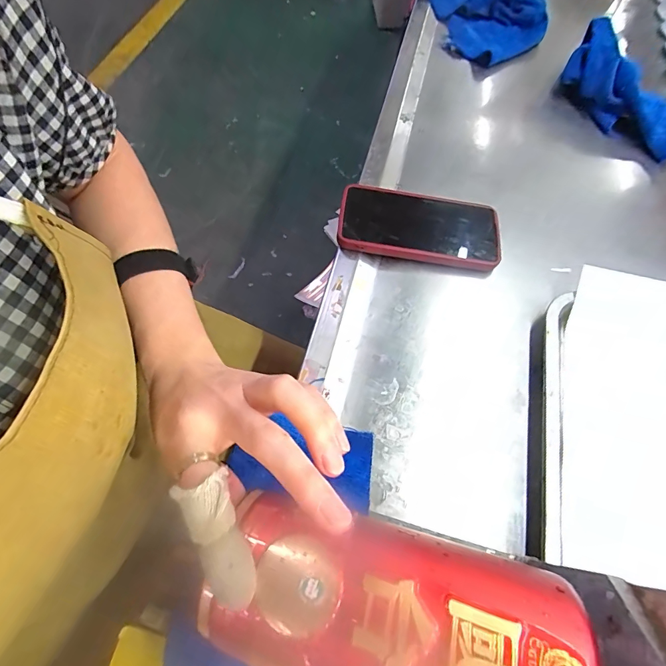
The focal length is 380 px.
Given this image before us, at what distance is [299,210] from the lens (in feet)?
4.47

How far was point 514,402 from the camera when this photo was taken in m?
0.35

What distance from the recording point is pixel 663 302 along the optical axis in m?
0.37

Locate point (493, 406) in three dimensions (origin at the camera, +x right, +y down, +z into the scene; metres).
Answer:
(0.142, 0.065, 0.349)

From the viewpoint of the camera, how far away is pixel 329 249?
4.229ft

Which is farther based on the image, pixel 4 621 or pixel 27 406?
pixel 4 621

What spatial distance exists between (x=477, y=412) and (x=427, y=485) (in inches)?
3.24

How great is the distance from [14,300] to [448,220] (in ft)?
1.24

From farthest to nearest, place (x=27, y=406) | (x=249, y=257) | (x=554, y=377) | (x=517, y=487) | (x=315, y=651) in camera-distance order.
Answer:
(x=249, y=257) → (x=554, y=377) → (x=517, y=487) → (x=315, y=651) → (x=27, y=406)

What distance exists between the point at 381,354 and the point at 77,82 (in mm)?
302

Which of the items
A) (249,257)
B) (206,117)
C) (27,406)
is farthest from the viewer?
(206,117)

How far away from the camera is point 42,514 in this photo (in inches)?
6.45

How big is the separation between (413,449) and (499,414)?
8.8cm

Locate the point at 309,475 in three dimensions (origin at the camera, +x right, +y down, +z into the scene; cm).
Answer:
(-1.0, 6.2, 16.8)

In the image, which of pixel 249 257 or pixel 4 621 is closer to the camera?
pixel 4 621

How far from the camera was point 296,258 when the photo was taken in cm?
127.3

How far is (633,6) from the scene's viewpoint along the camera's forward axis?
2.646ft

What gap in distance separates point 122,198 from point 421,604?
350 mm

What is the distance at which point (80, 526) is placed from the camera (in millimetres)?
192

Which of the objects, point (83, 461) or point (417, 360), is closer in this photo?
point (83, 461)

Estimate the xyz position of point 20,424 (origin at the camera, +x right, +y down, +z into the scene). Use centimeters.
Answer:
(-11.6, 3.4, 13.7)

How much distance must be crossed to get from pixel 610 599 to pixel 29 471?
28.2 cm

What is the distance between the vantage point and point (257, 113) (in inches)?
62.85
